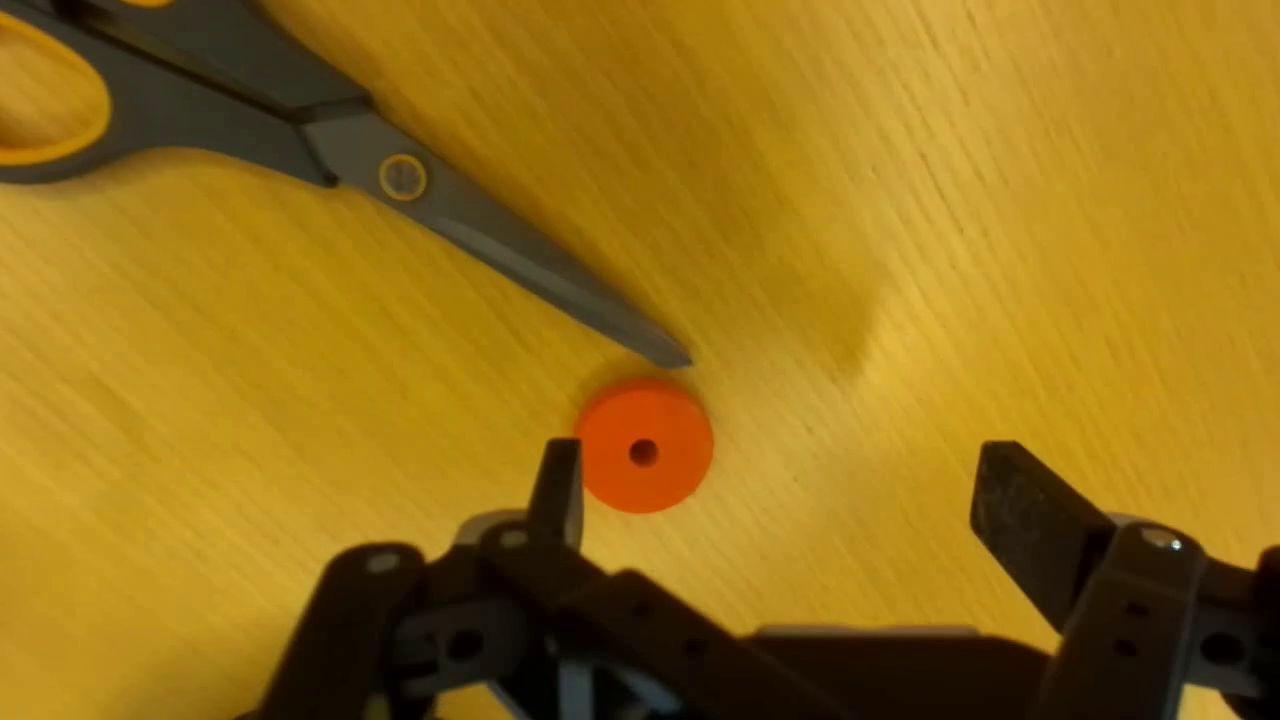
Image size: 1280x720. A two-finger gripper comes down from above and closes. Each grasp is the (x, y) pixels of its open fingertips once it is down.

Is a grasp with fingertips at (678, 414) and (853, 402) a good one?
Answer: No

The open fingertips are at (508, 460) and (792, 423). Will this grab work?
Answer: Yes

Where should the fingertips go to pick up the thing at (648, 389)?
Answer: [[549, 453], [751, 429]]

